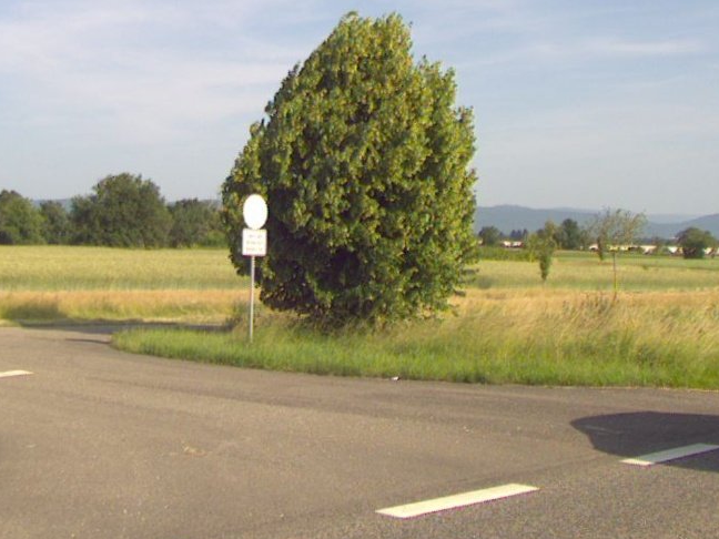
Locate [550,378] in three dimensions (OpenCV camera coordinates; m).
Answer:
(2.61, 1.48, 15.98)

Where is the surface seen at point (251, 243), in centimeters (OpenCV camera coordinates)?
(-196, -46, 1971)

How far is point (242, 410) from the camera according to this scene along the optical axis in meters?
12.2

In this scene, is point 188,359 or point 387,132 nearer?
point 188,359

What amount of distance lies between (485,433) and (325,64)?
14.0 meters

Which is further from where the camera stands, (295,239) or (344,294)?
(295,239)

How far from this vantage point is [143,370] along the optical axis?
16.3 metres

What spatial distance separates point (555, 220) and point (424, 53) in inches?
1952

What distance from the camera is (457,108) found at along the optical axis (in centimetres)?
2461

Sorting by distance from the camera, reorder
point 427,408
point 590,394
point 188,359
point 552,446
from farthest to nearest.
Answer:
point 188,359, point 590,394, point 427,408, point 552,446

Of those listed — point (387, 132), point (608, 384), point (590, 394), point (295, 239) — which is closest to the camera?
point (590, 394)

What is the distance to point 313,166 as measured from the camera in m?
22.1

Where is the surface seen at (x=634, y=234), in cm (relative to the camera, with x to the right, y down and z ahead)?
(1294, -162, 5561)

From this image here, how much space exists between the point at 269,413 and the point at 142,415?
139 centimetres

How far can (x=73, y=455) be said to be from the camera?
9290 millimetres

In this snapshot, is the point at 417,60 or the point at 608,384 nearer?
the point at 608,384

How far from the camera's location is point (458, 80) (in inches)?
944

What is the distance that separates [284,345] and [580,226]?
38.4m

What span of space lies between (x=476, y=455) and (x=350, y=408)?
3063mm

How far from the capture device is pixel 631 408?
43.0 ft

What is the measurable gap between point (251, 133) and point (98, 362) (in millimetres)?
7961

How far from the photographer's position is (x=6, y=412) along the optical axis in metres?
11.9

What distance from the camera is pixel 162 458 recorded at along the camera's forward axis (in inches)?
358
